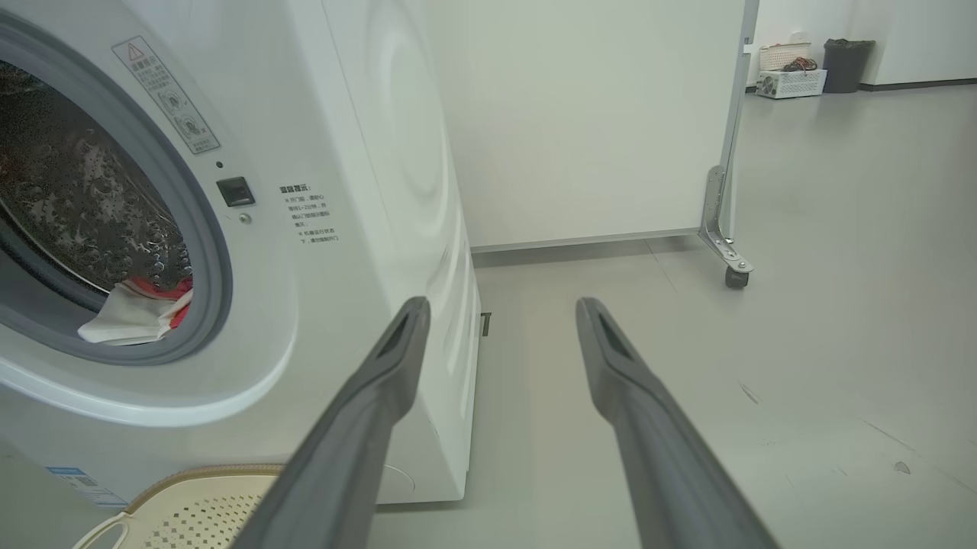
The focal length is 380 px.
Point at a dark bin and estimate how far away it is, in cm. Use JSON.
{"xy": [847, 64], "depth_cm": 253.5}
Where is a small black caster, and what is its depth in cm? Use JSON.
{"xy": [736, 276], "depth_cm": 79.2}
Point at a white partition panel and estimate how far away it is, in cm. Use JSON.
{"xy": [595, 114], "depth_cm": 78.4}
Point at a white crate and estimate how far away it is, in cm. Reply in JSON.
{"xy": [790, 82], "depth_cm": 261.0}
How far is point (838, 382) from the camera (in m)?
0.590
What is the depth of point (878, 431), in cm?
51.5
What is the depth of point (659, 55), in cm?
71.9
